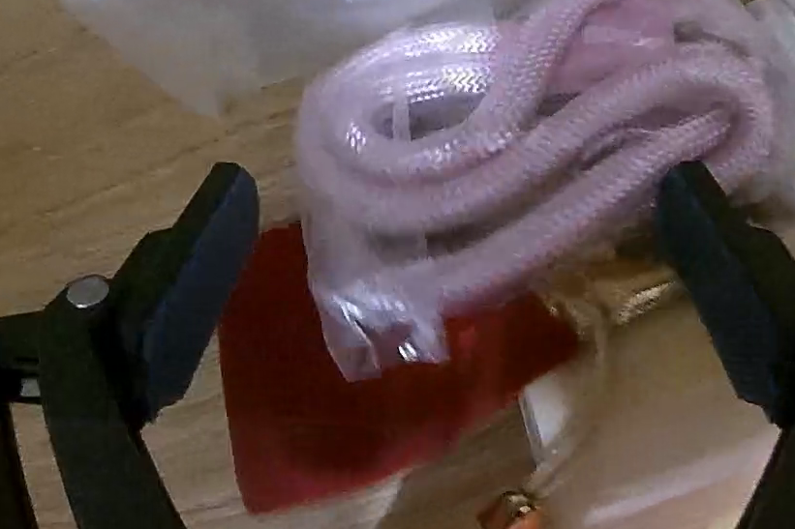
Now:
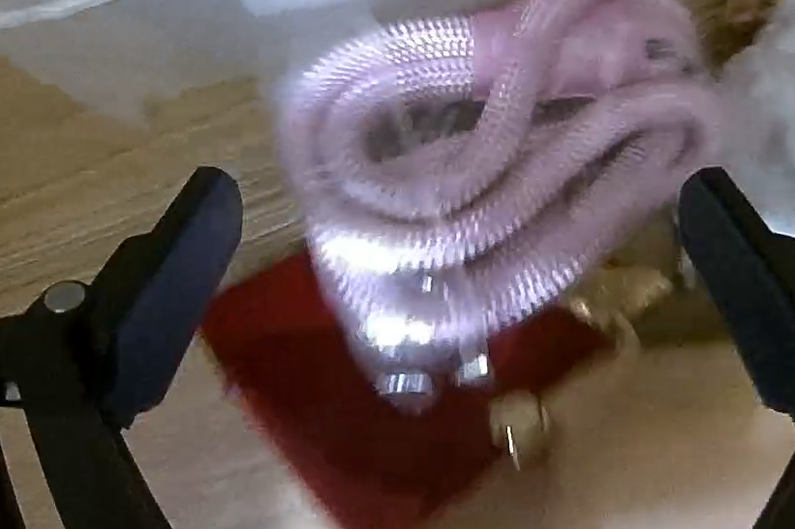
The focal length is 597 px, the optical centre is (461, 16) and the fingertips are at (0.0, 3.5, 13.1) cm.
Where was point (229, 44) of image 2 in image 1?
[318, 27]
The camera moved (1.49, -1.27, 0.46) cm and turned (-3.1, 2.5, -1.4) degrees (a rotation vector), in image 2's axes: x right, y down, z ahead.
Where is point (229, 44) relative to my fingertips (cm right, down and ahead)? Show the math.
In image 1: (318, 27)
Lens distortion: too large to triangulate
Depth by eye ≈ 13.7 cm
Right of the camera ≈ -5.6 cm
Down from the camera ≈ 0.7 cm
From the fingertips = (right, down, depth) − fingertips = (-5.6, 0.7, 13.7) − (0.0, 3.5, 13.1) = (-5.6, -2.8, 0.6) cm
Is that point where the fingertips would close? no
